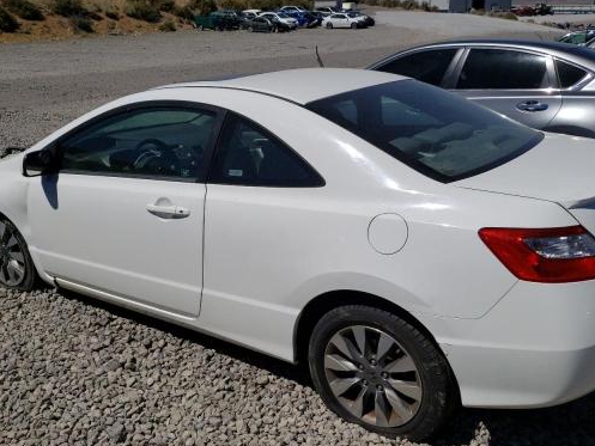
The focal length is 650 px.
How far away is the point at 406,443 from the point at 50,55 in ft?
98.3

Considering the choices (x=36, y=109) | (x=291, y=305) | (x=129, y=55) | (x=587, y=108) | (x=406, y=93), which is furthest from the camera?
(x=129, y=55)

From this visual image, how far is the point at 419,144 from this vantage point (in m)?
2.97

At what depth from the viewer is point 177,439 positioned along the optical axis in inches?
118

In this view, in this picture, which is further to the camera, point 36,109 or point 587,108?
point 36,109

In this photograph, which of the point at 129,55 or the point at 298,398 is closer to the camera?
the point at 298,398

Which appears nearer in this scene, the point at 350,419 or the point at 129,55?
the point at 350,419

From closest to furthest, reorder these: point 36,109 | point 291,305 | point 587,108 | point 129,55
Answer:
1. point 291,305
2. point 587,108
3. point 36,109
4. point 129,55

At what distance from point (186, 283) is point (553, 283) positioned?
5.92ft

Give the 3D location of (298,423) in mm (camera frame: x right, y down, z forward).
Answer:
(6, 963, 3075)

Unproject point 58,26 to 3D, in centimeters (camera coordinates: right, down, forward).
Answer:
(-1540, -1262, 4271)

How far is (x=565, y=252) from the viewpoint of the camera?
2.38 m

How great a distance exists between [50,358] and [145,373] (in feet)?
2.02

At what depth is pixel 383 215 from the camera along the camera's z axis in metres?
2.61

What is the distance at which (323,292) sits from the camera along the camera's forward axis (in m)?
2.79

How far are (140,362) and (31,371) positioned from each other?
592mm

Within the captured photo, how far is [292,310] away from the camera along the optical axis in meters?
2.95

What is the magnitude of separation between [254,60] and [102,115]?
24.4m

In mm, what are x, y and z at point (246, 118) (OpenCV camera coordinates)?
(-246, -500, 3143)

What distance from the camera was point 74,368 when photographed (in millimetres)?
3635

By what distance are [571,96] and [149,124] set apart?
11.3 feet

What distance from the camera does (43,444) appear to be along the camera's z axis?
3.01m

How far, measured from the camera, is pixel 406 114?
10.9 feet
